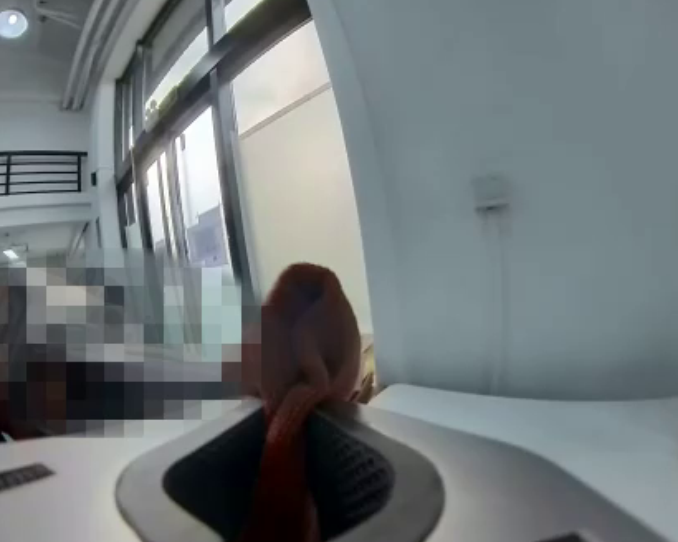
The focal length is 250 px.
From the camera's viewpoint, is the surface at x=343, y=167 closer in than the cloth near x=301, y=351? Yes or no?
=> No
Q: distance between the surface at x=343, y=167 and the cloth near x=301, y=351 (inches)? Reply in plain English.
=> The distance from the surface at x=343, y=167 to the cloth near x=301, y=351 is 44.6 inches.
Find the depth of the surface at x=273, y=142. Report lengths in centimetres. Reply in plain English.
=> The surface at x=273, y=142 has a depth from the camera of 129.2 centimetres.
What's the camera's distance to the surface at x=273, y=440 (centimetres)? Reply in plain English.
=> Measured from the camera, the surface at x=273, y=440 is 8.5 centimetres away.
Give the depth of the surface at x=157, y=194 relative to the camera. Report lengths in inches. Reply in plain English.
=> The z-distance from the camera to the surface at x=157, y=194 is 78.7 inches.
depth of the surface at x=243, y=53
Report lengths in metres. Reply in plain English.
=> The surface at x=243, y=53 sits 1.230 metres from the camera.
